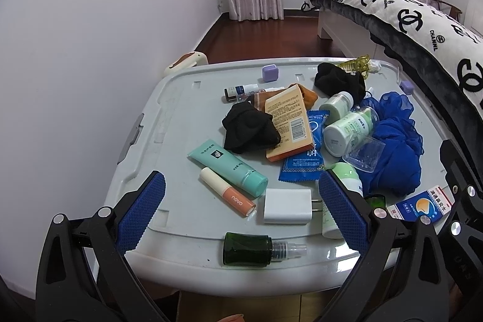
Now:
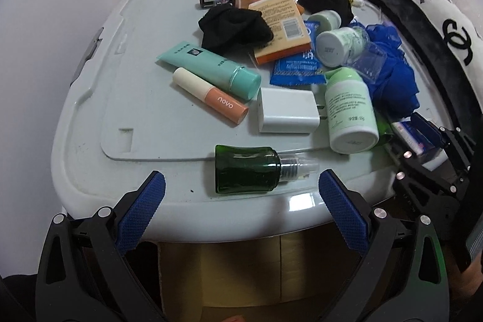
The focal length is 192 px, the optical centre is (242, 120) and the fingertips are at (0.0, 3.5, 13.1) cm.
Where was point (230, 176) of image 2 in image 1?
[234, 255]
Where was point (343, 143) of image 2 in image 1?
[334, 232]
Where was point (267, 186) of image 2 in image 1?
[262, 263]
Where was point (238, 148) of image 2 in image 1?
[243, 235]
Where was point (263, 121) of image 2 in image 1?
[264, 216]
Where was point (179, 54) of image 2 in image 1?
[205, 154]
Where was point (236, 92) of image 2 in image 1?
[247, 190]
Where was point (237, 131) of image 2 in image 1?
[246, 220]
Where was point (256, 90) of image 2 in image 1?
[263, 189]
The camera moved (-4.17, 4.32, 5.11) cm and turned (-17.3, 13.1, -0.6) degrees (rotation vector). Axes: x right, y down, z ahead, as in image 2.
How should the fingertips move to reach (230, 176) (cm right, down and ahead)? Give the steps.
Same point in image 1: (234, 255)
Lens distortion: large, but it mostly cancels out here
Without the rotation = (234, 255) rotated by (17.3, -13.1, 0.6) degrees = (192, 184)
Parallax in x = 192 - 230 = -38 px
Pixels from centre = 192 - 242 = -50 px
Depth = (focal length × move right - pixels from centre × move ahead) / parallax = (192 × (-4.17) - (-50) × 5.11) / (-38) = (-800.64 - (-255.5)) / (-38) = -545.14 / (-38) = 14.3 cm
Right of the camera ≈ -1.0 cm
Down from the camera ≈ 4.3 cm
Offset = (right, down, depth) - fingertips = (-1.0, 4.3, 14.3) - (0.0, 3.5, 13.1) = (-1.0, 0.8, 1.2) cm
Would closing now pinch that exact spot? maybe
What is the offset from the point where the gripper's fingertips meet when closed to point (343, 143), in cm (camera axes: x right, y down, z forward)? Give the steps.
Same point in image 1: (334, 232)
Lens distortion: too large to triangulate
Depth by eye ≈ 15.4 cm
Right of the camera ≈ 9.0 cm
Down from the camera ≈ 2.0 cm
Offset = (right, down, depth) - fingertips = (9.0, 2.0, 15.4) - (0.0, 3.5, 13.1) = (9.0, -1.5, 2.3) cm
Would closing now pinch that exact spot? no
